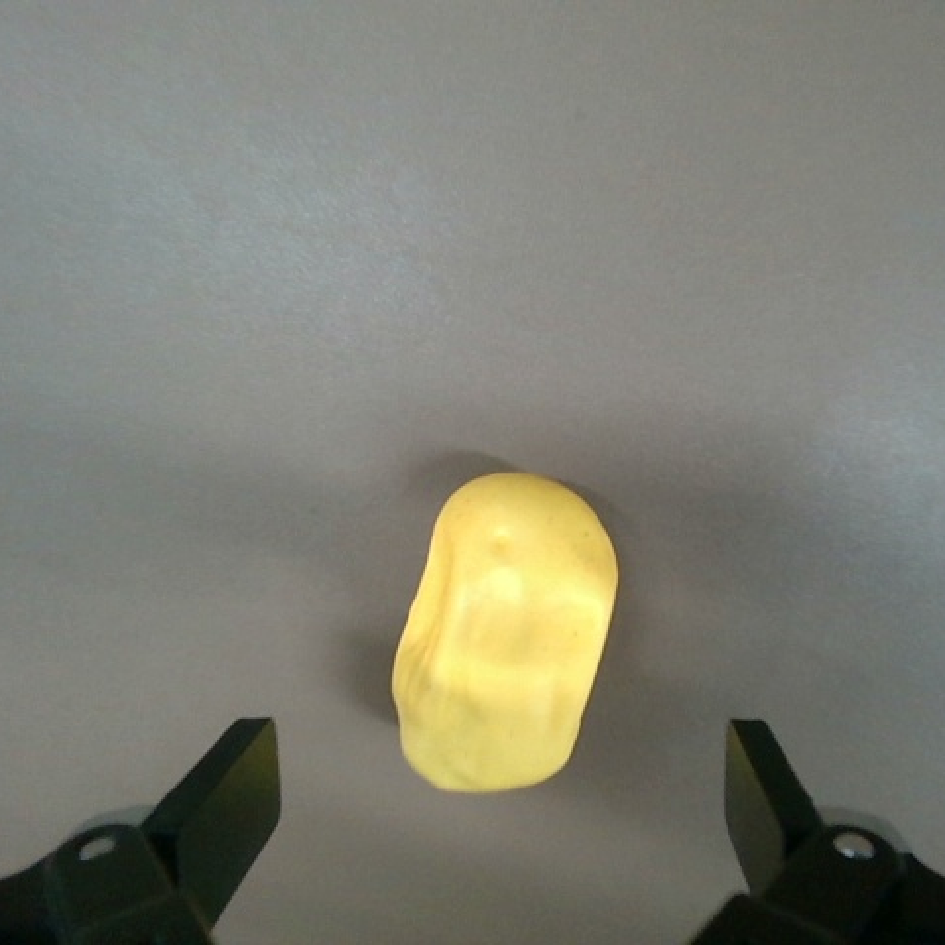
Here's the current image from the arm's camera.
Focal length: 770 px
How much space is there between your fingertips and the yellow-orange potato, in cm? Digits only.
=> 3.0
